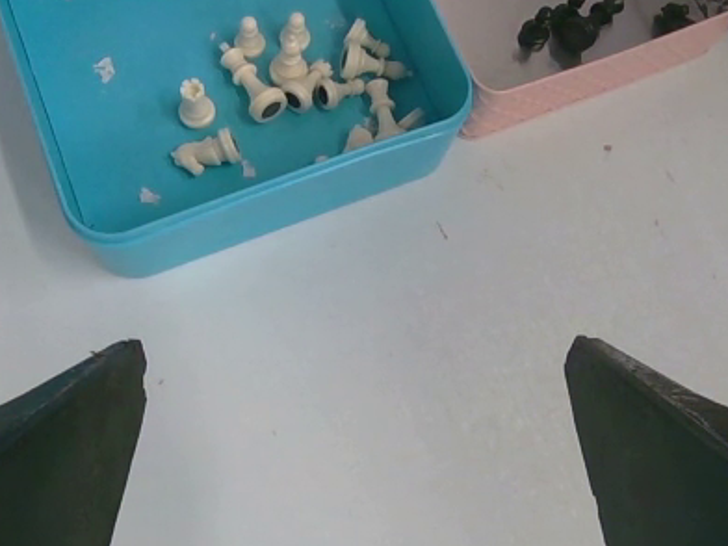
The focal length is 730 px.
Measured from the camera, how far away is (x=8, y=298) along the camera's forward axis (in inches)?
13.04

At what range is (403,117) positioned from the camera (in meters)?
0.362

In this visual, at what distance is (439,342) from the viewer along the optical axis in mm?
348

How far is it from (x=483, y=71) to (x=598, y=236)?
0.106 metres

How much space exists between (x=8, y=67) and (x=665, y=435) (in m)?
0.362

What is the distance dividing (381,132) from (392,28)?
66 mm

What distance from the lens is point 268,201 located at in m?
0.312

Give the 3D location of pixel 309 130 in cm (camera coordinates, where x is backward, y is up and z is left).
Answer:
(-36.3, 7.1, 2.7)

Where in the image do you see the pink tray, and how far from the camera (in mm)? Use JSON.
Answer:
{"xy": [608, 69], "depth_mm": 356}

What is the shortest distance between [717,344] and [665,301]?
33mm

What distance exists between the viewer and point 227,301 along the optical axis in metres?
0.342

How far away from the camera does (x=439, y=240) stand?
36.1 cm

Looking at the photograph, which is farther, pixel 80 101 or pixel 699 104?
pixel 699 104

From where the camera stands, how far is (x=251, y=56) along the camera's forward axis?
370 millimetres

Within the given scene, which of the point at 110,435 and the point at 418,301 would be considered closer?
the point at 110,435

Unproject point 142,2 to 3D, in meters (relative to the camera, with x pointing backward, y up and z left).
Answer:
(-0.373, 0.141, 0.116)

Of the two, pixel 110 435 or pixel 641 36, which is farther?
pixel 641 36

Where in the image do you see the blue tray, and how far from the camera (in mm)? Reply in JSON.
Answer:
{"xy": [138, 251], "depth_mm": 306}

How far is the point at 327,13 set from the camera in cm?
38.3
